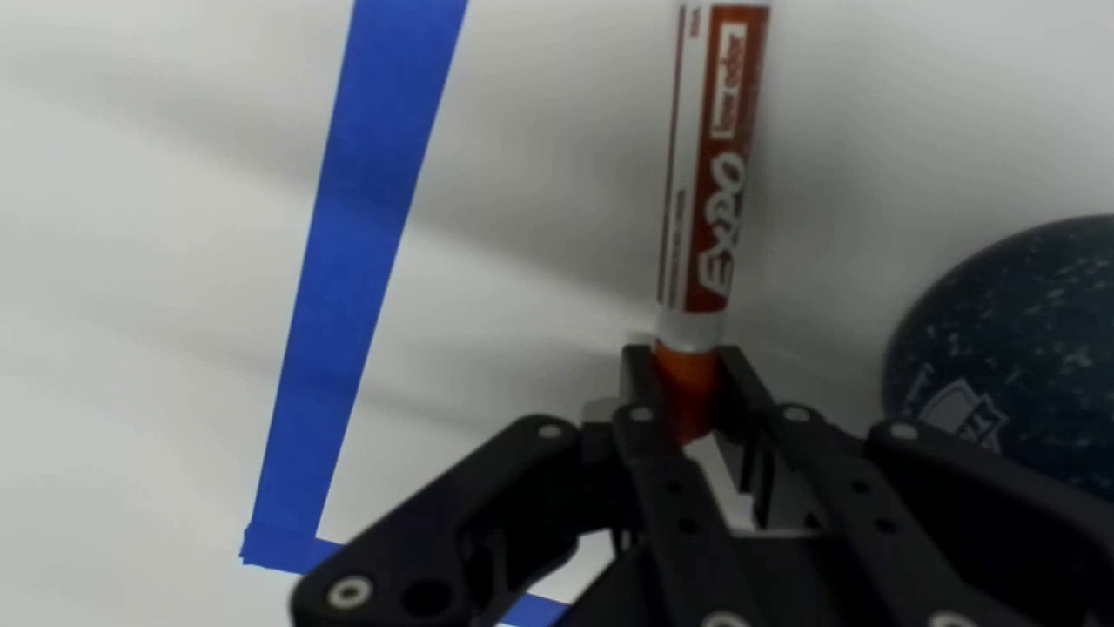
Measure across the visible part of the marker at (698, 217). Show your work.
Physical size: about 1.7 cm
Endpoints: (664, 213), (739, 223)
Size in the image = sqrt((739 - 664)^2 + (223 - 213)^2) = 76 px
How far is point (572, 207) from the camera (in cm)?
16.6
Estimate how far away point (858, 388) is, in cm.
19.7
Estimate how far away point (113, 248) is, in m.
0.176
